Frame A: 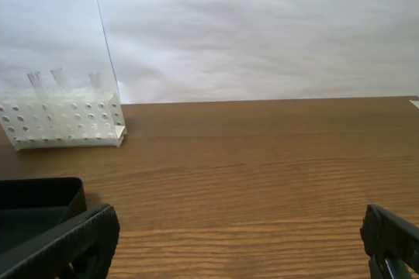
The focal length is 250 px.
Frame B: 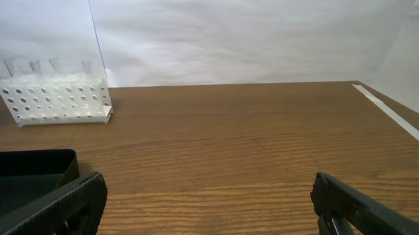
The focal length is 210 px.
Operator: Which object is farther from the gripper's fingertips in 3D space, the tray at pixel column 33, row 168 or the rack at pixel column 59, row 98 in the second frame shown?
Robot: rack
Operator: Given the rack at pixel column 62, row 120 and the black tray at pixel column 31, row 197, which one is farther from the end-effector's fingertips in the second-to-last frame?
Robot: rack
